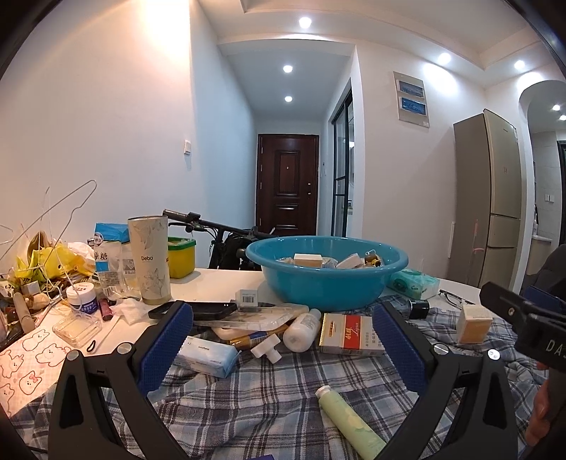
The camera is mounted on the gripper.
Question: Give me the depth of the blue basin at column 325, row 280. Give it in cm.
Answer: 31.8 cm

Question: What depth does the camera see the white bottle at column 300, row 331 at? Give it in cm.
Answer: 25.9 cm

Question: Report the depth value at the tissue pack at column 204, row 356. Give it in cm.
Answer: 20.9 cm

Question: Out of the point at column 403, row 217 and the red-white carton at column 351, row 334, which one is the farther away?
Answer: the point at column 403, row 217

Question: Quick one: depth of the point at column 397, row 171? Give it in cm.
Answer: 146.3 cm

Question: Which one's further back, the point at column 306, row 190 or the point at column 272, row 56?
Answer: the point at column 306, row 190

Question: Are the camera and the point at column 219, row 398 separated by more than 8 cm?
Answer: yes

